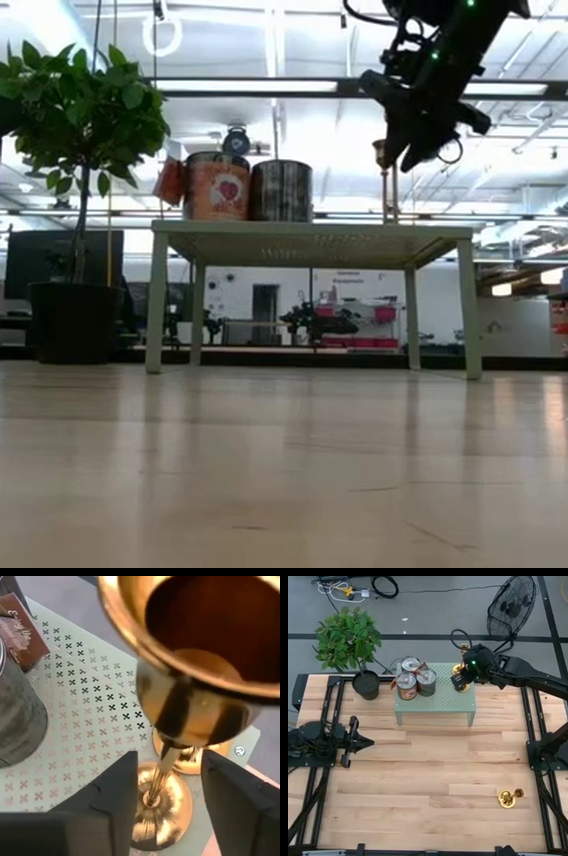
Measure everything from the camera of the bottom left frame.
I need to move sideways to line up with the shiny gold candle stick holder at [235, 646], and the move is 2.1 centimetres to the right.
